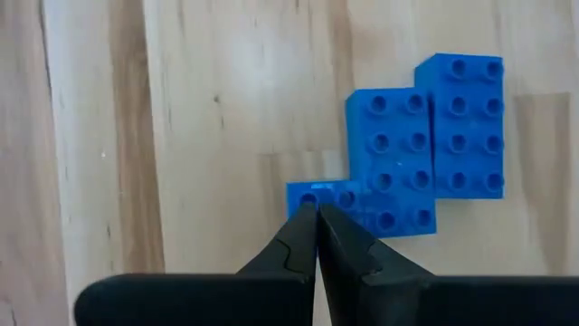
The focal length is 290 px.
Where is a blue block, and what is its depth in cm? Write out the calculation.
Pixel: (459, 78)
Opposite edges: (459, 54), (459, 197)
Size in the image = 197 - 54 = 143 px
Physical size ~ 6.0 cm
Depth = focal length * physical size / size in the image = 290 * 6.0 / 143 = 12.2 cm
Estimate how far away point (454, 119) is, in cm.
12.5
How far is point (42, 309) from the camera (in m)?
0.128
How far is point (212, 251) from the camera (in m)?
0.134
